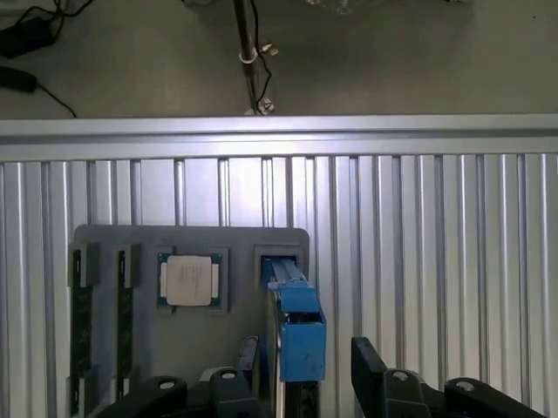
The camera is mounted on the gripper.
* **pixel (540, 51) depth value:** 1203 mm
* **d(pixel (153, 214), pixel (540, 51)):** 1489 mm
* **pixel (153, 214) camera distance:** 306 mm
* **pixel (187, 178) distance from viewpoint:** 308 mm
